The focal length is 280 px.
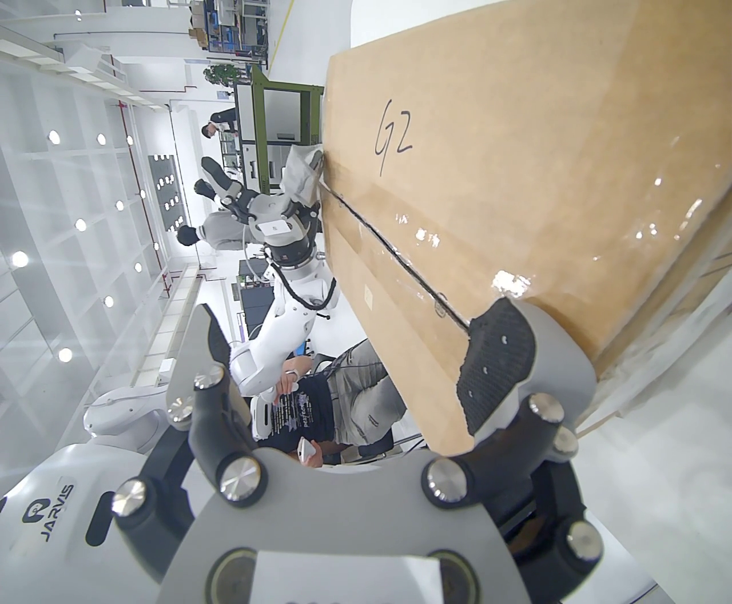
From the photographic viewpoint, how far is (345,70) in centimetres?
22.6

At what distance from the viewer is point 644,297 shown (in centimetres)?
6.4

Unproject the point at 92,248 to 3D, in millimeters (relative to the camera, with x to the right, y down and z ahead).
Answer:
(-4714, -712, 4472)

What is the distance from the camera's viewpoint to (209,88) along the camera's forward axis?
505.5cm

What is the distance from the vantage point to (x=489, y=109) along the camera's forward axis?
100 mm

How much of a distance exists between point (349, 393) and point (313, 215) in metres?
0.933

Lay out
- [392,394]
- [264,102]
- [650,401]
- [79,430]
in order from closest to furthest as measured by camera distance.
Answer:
[650,401], [392,394], [264,102], [79,430]

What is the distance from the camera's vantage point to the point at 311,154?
301 millimetres

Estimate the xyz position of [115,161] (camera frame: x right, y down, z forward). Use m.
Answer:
(-4.992, -2.585, 5.160)

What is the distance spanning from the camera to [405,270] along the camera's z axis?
17.5cm

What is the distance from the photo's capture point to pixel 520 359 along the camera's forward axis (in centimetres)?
7.5

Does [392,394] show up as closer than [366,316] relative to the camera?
No

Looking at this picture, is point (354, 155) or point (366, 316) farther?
point (366, 316)

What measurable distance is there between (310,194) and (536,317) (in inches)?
10.99

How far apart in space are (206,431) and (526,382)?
83 mm

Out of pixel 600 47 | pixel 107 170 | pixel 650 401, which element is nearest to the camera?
pixel 600 47

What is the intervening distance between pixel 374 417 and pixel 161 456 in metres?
1.019

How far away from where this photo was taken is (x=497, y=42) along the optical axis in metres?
0.093

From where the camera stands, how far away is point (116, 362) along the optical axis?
4546 mm

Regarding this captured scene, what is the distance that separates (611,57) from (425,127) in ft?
0.280

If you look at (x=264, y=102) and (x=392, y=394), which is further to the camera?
(x=264, y=102)

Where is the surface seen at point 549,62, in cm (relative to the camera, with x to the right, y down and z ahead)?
(5.8, -7.0, 7.7)

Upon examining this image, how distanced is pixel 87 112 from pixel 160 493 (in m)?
7.393
